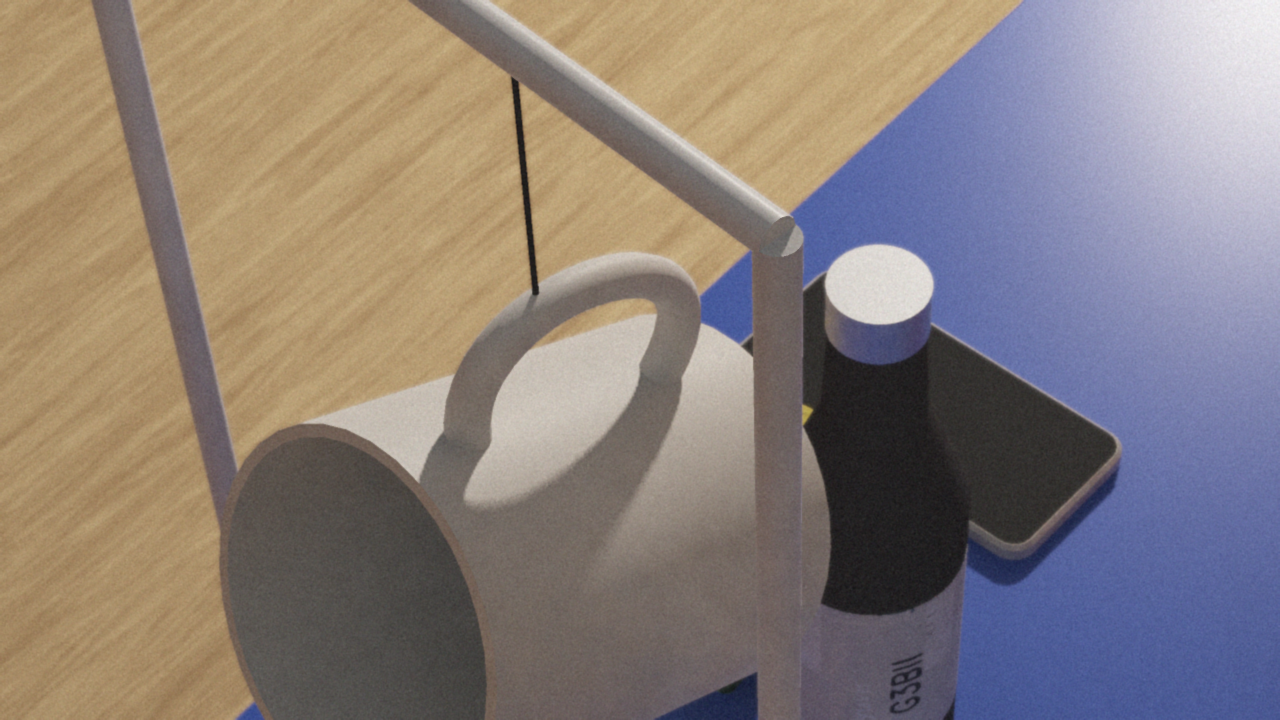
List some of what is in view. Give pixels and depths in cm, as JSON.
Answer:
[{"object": "mug", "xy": [536, 520], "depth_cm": 59.5}]

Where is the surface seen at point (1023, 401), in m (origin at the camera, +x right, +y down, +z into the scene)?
(0.142, 0.015, 1.068)

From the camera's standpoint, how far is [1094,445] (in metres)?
1.053

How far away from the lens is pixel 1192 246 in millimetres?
1127

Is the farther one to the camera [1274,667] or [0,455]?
[0,455]

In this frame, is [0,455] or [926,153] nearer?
[926,153]

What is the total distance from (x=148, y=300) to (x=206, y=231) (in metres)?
0.084

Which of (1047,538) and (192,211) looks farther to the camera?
(192,211)

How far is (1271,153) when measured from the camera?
115.8cm

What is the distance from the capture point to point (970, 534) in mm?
1034

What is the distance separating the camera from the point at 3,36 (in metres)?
2.530

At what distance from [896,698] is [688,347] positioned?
304mm

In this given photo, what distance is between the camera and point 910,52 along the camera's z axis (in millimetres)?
2472

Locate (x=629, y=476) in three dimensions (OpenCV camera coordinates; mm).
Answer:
(-2, 25, 615)

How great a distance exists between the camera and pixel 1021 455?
1051mm

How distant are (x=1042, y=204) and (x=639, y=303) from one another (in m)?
1.161

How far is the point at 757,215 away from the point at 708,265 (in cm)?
181.6

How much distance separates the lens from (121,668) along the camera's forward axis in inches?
81.96
